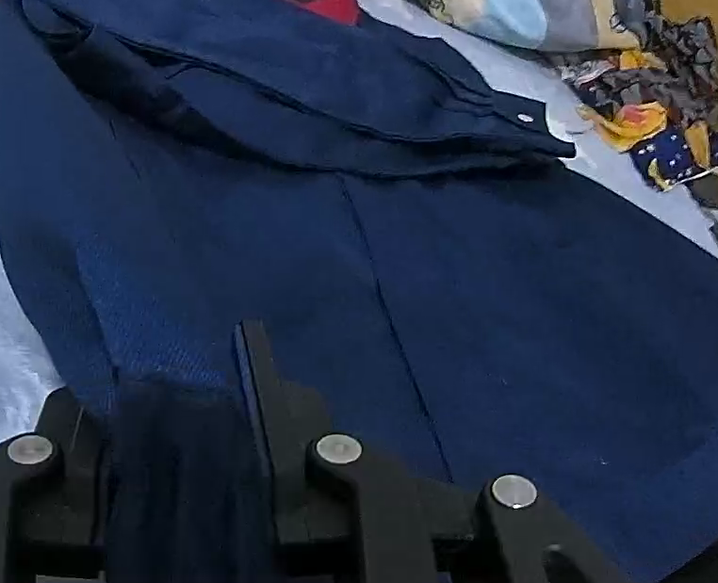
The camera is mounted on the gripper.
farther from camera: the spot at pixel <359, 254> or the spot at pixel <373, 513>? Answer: the spot at pixel <359, 254>
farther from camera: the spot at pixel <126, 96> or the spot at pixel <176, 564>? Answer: the spot at pixel <126, 96>
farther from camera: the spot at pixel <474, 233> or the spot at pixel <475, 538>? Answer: the spot at pixel <474, 233>
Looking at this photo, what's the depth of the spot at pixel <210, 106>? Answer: approximately 285 millimeters
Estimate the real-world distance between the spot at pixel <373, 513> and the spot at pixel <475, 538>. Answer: approximately 18 millimeters
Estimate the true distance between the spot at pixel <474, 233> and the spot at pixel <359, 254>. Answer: approximately 99 millimeters
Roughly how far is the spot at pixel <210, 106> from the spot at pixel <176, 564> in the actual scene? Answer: approximately 251 millimeters
